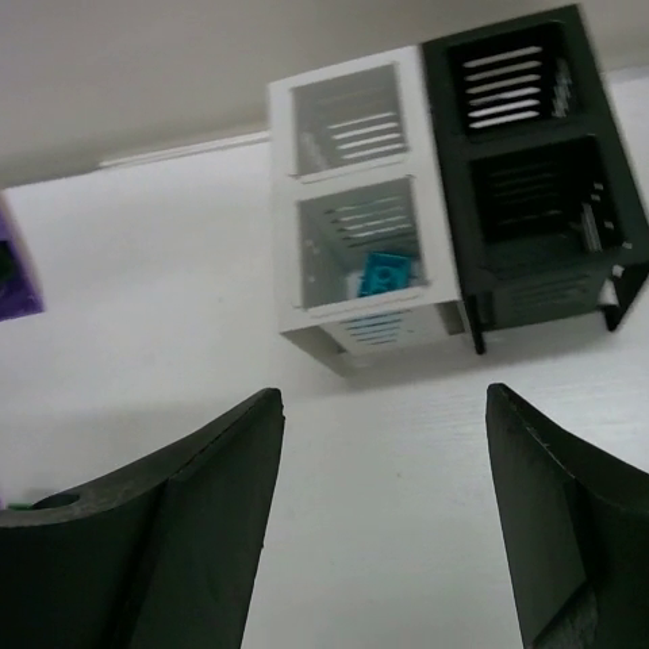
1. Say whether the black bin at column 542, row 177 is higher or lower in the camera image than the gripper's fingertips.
higher
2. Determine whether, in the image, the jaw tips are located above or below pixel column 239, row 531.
above
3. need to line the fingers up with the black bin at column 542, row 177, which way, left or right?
right
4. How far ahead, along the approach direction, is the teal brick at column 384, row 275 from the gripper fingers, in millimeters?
212 millimeters
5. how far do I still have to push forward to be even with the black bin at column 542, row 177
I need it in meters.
0.214 meters
